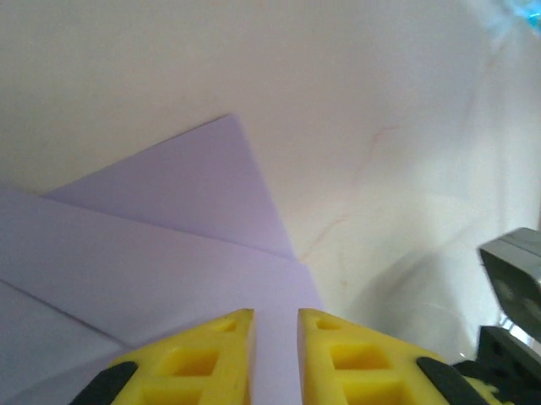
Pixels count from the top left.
camera to pixel (128, 78) distance pls
Give it in inches. A rough figure will do. 4 inches
Of pixel (483, 272) and pixel (445, 233), is the latter farther from the camera? (Y/N) N
Depth of pixel (422, 45) from the viewer? Give it in inches. A rough figure will do. 7 inches
Determine whether pixel (304, 47) or pixel (104, 213) is closer to the camera. Pixel (104, 213)
From the camera, how far is pixel (476, 336)? Give it in inches. A rough figure will do. 14 inches
Checking: how far is pixel (445, 233) from pixel (128, 78)? Give it in inches. A rough figure will do. 9 inches
